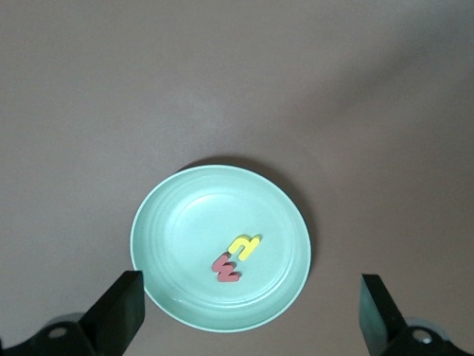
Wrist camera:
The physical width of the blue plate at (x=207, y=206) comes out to 19.7 centimeters.
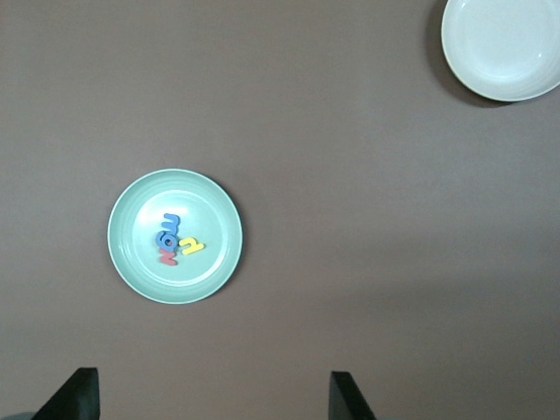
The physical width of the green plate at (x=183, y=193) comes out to 19.8 centimeters.
